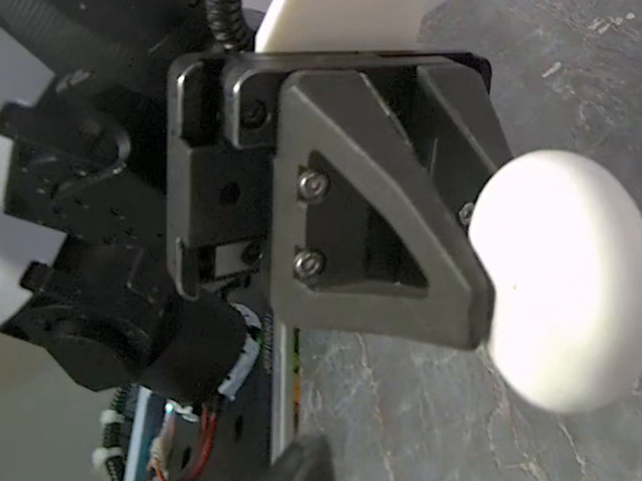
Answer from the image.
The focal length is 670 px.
### What's the distance from my viewpoint to pixel x=463, y=304?
14.4 centimeters

### Depth reading at pixel x=326, y=139?
17.3 centimeters

### What's the range from the camera to pixel x=91, y=330?
41.6 centimeters

